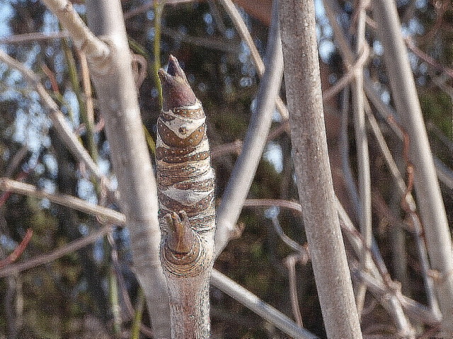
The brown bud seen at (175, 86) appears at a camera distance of 0.195 m.
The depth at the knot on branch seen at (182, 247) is 0.193 m.
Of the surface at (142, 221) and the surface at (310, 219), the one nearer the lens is the surface at (310, 219).
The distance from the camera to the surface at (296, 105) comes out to 0.221 m.
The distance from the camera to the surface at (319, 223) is 0.225 m.
